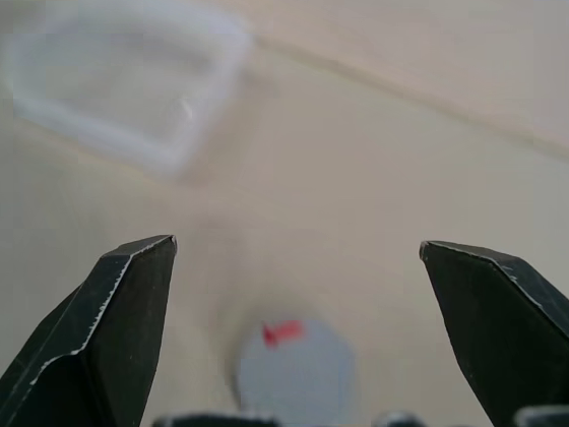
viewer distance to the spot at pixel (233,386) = 6.4 inches
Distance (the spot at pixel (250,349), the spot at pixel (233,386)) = 0.7 inches
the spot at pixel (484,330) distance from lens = 3.1 inches
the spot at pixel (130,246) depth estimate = 3.4 inches
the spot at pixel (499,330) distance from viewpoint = 2.9 inches
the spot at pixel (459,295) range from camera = 3.4 inches
